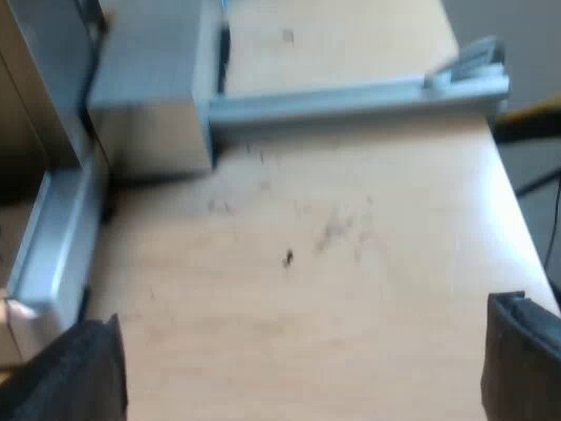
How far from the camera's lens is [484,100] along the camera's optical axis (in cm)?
52.0

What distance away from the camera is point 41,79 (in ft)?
1.346

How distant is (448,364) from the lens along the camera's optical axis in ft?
1.216

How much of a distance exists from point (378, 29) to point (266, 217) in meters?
0.278

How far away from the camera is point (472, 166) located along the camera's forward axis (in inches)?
19.21

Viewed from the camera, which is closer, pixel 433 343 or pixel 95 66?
pixel 433 343

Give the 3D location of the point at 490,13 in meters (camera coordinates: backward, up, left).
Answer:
(-1.305, 0.400, -0.425)

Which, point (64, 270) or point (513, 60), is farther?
point (513, 60)

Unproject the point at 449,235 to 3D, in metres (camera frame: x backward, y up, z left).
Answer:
(-0.441, -0.017, -0.116)

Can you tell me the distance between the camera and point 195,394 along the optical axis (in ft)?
1.235

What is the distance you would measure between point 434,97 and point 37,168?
12.14 inches

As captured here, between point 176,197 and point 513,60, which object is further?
point 513,60

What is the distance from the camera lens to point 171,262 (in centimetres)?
45.2

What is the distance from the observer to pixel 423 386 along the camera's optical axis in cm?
36.3

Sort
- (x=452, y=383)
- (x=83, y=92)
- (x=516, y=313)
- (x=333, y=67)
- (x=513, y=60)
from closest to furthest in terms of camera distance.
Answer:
(x=516, y=313) < (x=452, y=383) < (x=83, y=92) < (x=333, y=67) < (x=513, y=60)

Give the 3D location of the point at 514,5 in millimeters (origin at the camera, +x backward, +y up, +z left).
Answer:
(-1297, 412, -471)

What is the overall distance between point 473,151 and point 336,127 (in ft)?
0.367

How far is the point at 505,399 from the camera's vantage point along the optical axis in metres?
0.102

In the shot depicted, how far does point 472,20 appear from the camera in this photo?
4.319 ft

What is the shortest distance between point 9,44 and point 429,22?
41.5 centimetres

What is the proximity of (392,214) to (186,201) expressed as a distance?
0.158m

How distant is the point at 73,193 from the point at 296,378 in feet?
0.646

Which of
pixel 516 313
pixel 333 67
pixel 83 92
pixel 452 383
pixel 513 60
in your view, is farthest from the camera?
pixel 513 60
